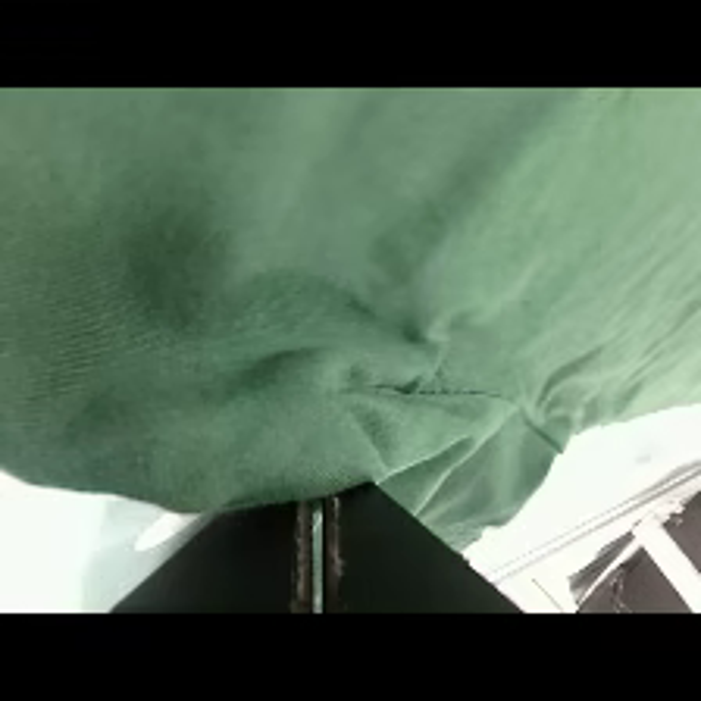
Input: What's the range from the camera to point (696, 530)?
[A] 29 centimetres
[B] 63 centimetres
Output: B
Input: nearer the camera? point (558, 502) or point (630, 489)
[A] point (630, 489)
[B] point (558, 502)
Output: B
Input: Measure the straight-line distance from point (558, 502) to point (621, 514).
[A] 27 centimetres
[B] 16 centimetres
Output: B
Input: closer to camera: point (517, 542) or point (693, 593)?
[A] point (693, 593)
[B] point (517, 542)
Output: B
Input: Report the depth value at point (683, 480).
[A] 61 centimetres
[B] 98 centimetres
Output: A
Input: Kindly provide the distance between point (693, 593) and point (630, 489).
[A] 12 centimetres
[B] 23 centimetres
Output: A
Input: I want to know how far point (683, 480) is from point (696, 530).
[A] 2 centimetres
[B] 3 centimetres
[C] 6 centimetres
Output: C
Input: camera to point (621, 514) distance pls
[A] 98 centimetres
[B] 31 centimetres
[C] 17 centimetres
[D] 55 centimetres
Output: D
